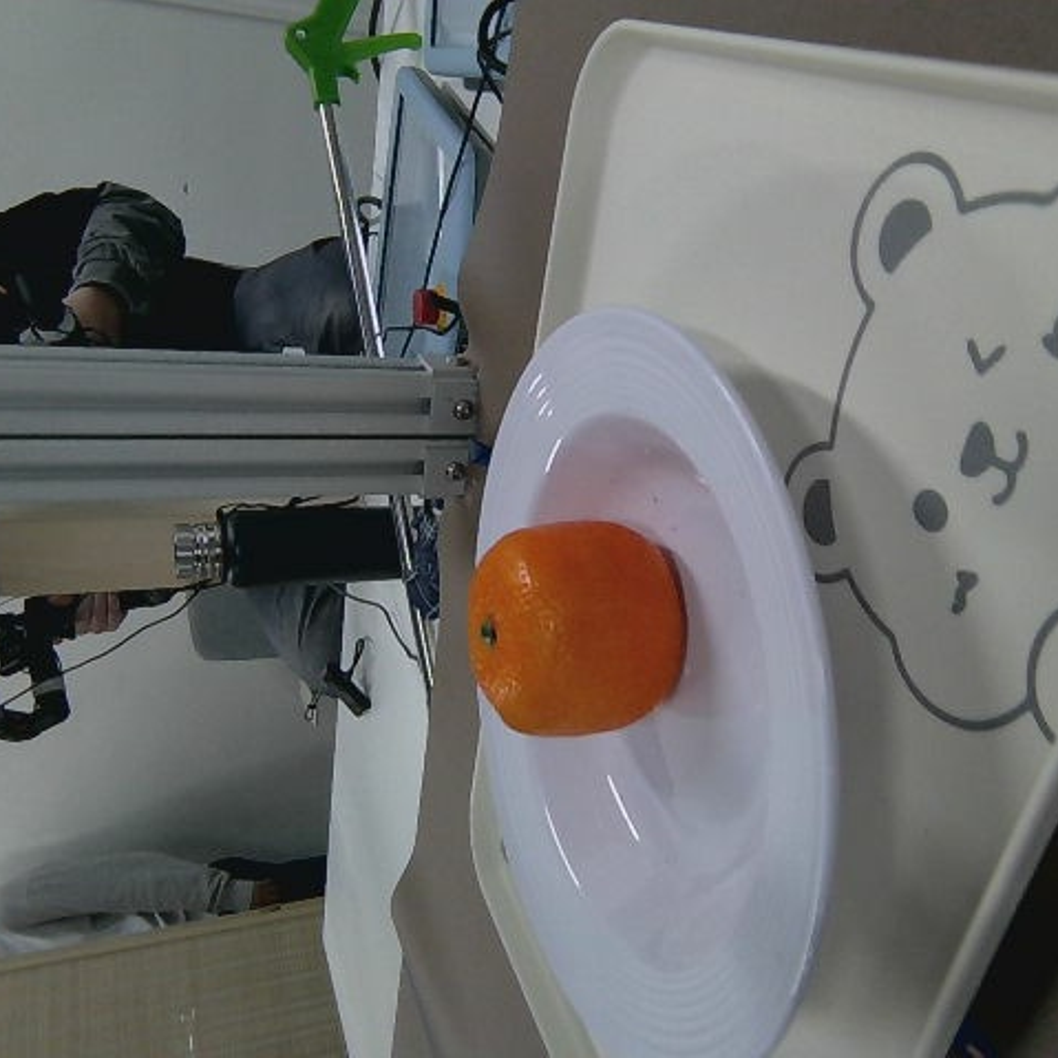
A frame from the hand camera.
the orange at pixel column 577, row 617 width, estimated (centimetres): 6.8
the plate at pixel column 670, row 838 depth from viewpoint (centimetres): 33.1
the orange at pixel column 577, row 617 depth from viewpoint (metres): 0.299
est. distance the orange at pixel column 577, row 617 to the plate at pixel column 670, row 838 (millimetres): 87
